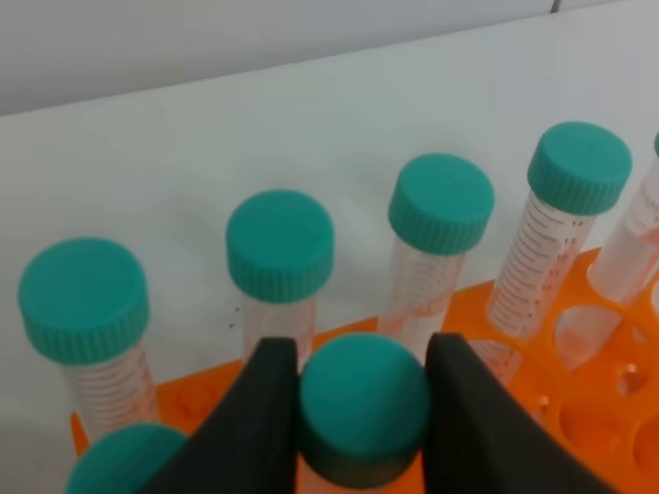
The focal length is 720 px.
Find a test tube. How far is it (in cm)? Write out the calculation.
Pixel: (363, 405)
Opposite edges: (299, 413), (429, 413)
Size in pixels = 429 - 299 = 130 px
Real size ~ 1.9 cm
Depth = focal length * real size / size in pixels = 720 * 1.9 / 130 = 10.5 cm
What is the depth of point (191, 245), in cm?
28.1
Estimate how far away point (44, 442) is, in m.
0.23
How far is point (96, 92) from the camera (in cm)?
34.4
